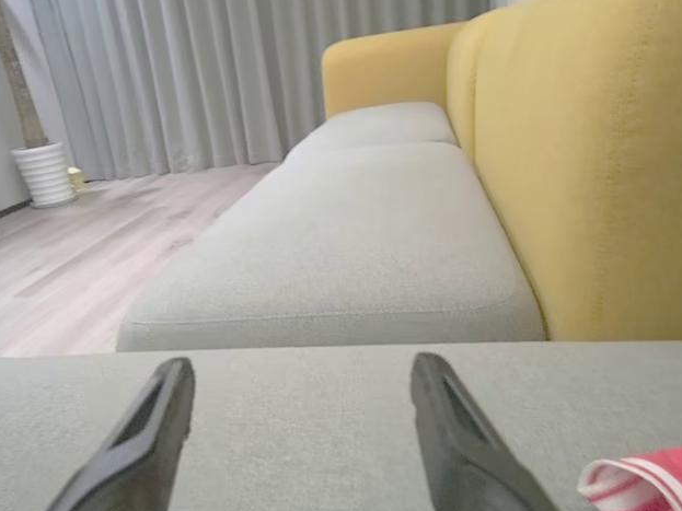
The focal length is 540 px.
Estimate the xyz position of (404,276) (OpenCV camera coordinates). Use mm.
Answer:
(79, 27, 690)

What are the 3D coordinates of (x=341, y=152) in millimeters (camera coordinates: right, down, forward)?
(-4, -280, 1548)

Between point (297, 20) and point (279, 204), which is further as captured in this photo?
point (297, 20)

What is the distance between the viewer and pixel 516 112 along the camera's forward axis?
0.927 meters

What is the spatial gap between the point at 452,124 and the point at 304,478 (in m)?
2.037

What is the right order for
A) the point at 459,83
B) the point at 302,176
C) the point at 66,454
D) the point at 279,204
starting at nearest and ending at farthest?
the point at 66,454 → the point at 279,204 → the point at 302,176 → the point at 459,83

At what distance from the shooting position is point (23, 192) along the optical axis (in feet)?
11.305

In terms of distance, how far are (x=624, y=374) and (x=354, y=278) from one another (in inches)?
13.92

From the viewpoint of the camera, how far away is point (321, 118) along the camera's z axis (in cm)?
384.4

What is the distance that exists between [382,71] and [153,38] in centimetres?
186.3

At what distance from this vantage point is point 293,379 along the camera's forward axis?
433mm

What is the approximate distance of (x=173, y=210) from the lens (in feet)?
9.403

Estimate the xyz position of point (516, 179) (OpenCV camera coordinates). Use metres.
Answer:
(0.271, -0.115, 0.891)

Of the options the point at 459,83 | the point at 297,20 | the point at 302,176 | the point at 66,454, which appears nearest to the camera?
the point at 66,454

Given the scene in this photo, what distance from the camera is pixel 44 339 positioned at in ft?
4.821

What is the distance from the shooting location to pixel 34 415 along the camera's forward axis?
41.5 cm

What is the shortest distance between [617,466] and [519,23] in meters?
0.943

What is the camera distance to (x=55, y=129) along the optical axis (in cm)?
390.3

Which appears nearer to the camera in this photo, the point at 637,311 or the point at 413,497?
the point at 413,497

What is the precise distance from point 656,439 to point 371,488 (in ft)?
0.576

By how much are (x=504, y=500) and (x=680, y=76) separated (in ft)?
1.708

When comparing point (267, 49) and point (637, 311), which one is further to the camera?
point (267, 49)

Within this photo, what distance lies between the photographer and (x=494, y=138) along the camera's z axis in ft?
3.747
